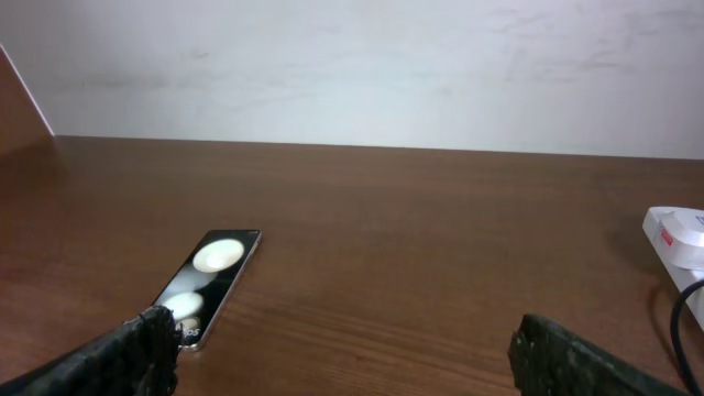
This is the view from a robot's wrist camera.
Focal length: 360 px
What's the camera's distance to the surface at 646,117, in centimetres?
about 49.8 centimetres
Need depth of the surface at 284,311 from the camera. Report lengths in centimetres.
about 32.7 centimetres
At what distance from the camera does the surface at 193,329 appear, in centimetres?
about 31.1 centimetres
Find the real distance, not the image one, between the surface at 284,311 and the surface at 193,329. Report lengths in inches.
about 3.1 inches
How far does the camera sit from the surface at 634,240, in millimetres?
about 367 millimetres
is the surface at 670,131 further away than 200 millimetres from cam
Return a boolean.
true
